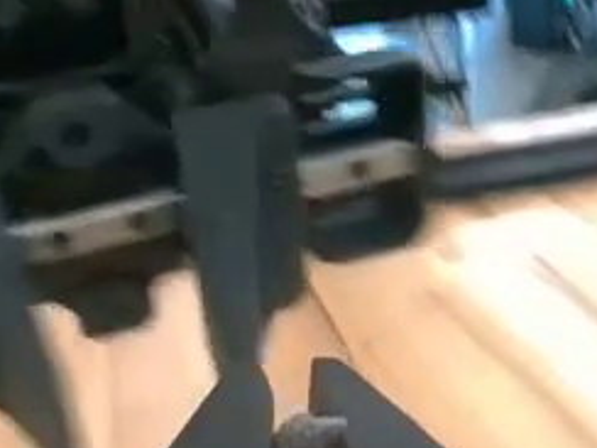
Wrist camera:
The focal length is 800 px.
Pixel (253, 292) — depth?
Answer: approx. 15.6 cm
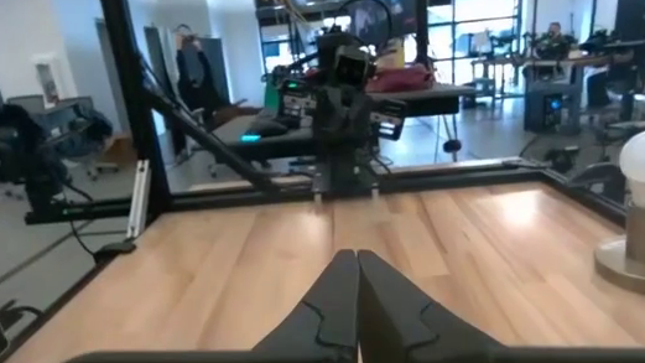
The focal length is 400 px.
Pixel (597, 103) — depth?
Answer: approx. 402.9 cm
